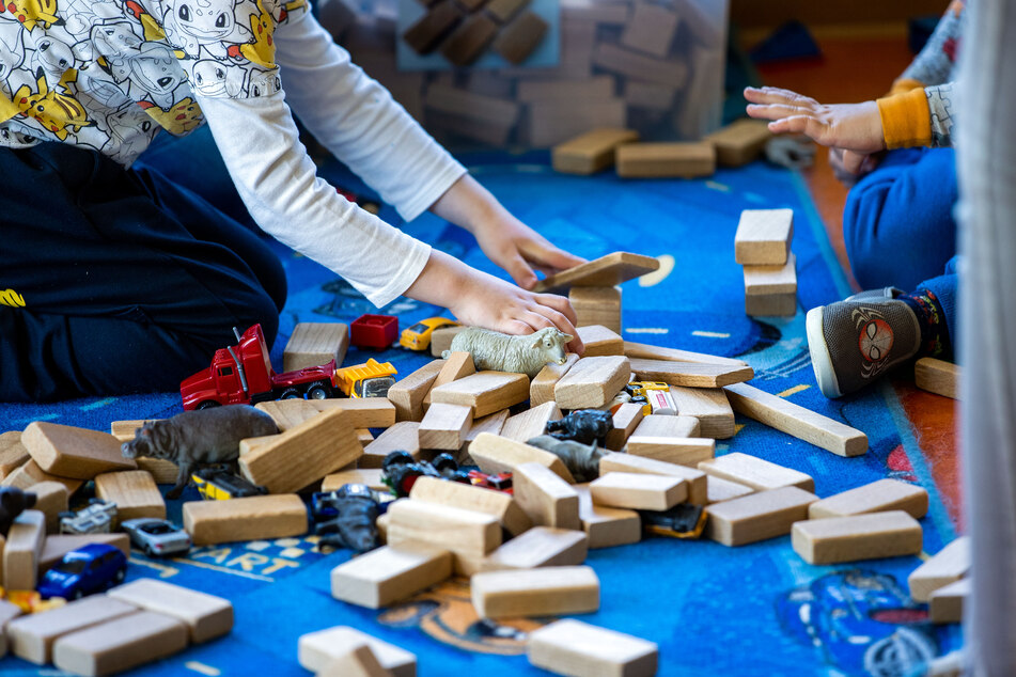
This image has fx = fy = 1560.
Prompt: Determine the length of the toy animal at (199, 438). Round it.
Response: 0.1 m

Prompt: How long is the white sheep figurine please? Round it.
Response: 0.1 m

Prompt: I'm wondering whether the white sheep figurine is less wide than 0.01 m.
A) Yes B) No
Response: B

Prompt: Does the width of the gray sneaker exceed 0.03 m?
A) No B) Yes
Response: B

